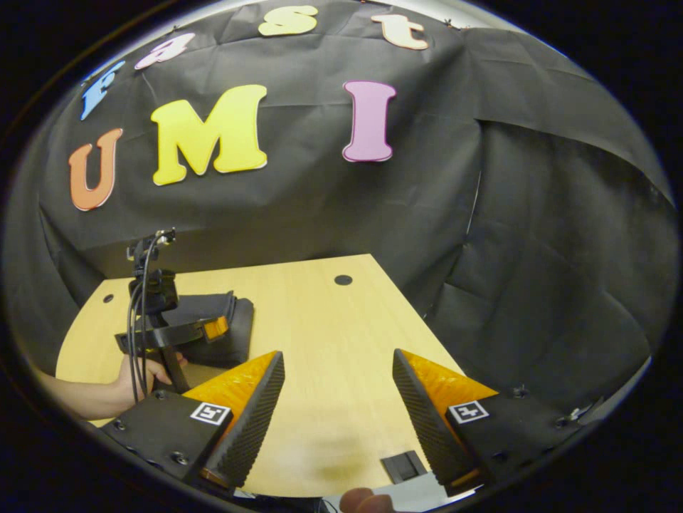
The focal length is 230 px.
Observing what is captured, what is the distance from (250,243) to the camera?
67.5 cm

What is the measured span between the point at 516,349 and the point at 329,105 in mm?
1252

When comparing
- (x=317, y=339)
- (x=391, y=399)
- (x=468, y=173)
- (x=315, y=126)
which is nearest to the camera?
(x=391, y=399)

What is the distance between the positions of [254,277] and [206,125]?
55.7cm

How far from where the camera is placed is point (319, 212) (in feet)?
2.233

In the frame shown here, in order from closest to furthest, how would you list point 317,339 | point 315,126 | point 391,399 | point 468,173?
point 391,399, point 317,339, point 315,126, point 468,173

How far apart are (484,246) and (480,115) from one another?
621 mm

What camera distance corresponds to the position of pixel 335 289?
614 mm

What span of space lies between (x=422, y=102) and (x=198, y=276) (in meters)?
1.025

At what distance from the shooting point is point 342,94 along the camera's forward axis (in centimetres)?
52.6

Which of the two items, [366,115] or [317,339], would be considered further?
[366,115]

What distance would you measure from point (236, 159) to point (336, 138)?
295 mm

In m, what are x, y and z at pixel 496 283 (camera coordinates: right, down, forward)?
(0.626, 0.120, 0.756)

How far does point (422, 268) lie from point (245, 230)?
2.114 ft

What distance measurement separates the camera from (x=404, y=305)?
21.28 inches

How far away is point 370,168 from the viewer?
2.125ft

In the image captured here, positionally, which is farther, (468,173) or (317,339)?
(468,173)

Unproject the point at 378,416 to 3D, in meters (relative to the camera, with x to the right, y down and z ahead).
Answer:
(0.060, 0.288, 0.276)

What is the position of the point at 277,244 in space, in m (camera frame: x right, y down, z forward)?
(-0.201, -0.043, 0.701)

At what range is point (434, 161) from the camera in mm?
675

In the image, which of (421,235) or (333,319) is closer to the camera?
(333,319)

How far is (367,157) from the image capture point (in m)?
0.629

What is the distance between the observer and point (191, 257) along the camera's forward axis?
0.644 m
